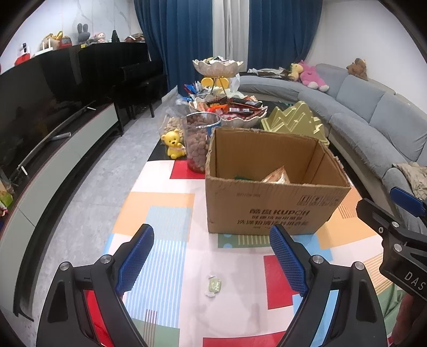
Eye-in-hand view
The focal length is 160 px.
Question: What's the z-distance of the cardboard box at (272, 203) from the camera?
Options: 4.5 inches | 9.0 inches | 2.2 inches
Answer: 9.0 inches

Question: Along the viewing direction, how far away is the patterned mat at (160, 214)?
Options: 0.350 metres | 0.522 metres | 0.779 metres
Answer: 0.350 metres

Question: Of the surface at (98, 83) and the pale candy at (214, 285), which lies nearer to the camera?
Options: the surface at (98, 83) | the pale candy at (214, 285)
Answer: the pale candy at (214, 285)

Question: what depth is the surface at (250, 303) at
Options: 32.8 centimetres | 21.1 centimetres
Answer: 21.1 centimetres

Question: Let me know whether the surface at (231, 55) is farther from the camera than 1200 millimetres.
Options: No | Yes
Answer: Yes

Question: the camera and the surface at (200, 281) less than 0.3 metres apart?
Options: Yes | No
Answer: Yes

